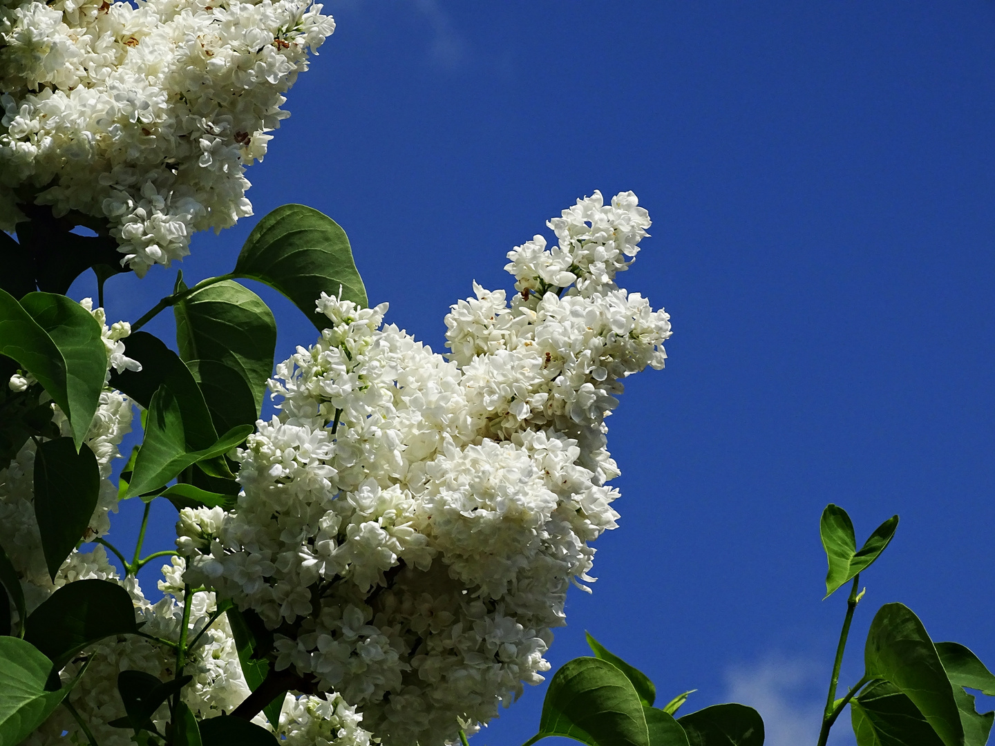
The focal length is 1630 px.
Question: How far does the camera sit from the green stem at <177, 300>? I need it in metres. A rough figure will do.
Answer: 0.91 m

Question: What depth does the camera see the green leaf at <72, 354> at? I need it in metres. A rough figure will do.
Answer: 0.73 m

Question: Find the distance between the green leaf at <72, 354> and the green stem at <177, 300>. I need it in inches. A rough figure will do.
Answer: 7 in

